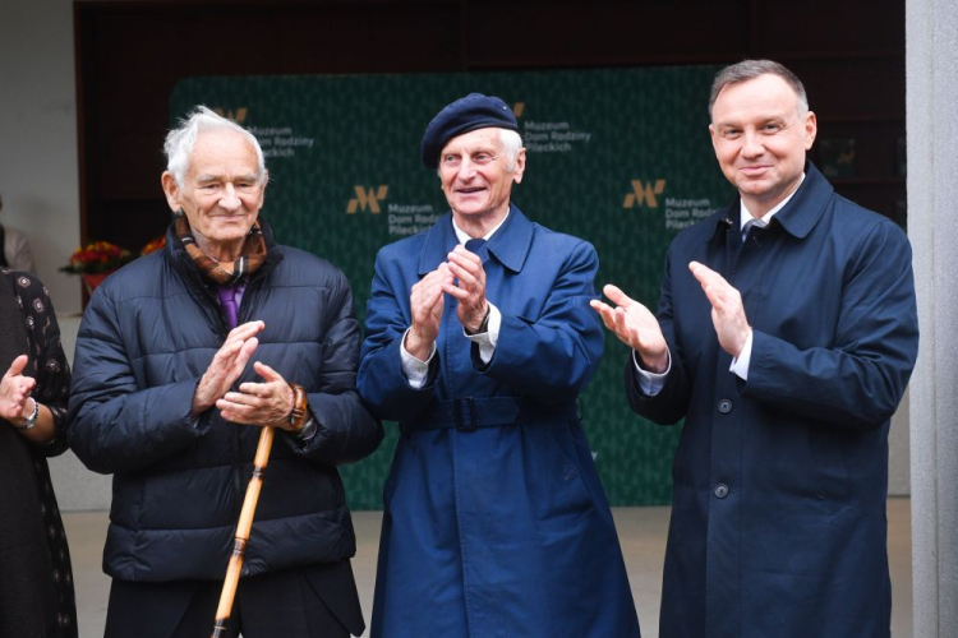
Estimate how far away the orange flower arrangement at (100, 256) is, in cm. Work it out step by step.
Edges: (61, 266), (129, 260)
Actual span ≈ 34.4 cm
Apparent span = √((129 − 61)² + (266 − 260)²) = 68 px
Focal length ≈ 1290 px
Depth = focal length × actual span ÷ apparent span = 1290 × 34.4 ÷ 68 = 652.6 cm
